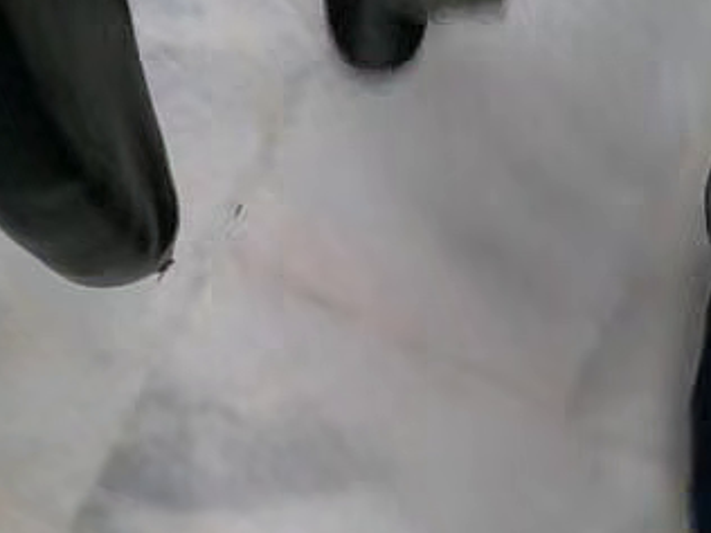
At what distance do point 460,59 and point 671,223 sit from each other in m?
0.19

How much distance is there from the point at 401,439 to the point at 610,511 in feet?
0.54

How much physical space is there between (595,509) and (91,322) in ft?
1.23

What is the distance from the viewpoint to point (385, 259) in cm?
61.8

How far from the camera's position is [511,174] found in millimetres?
622

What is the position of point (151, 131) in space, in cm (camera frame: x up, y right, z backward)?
(1.4, -2.1, -9.8)

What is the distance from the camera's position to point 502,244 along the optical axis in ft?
2.04

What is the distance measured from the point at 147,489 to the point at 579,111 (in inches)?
15.57

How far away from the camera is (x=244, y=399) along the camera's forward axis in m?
0.61

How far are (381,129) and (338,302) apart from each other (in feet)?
0.40

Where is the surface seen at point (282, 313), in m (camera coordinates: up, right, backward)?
(-0.033, -0.049, -0.614)

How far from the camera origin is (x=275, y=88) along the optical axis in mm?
612

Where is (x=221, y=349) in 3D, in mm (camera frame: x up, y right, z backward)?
(-57, -90, -612)

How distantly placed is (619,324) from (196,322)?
0.30 m

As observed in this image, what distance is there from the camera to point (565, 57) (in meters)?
0.62

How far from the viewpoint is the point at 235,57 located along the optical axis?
0.61 metres

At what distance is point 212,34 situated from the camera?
0.61 m

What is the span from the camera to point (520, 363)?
633 millimetres
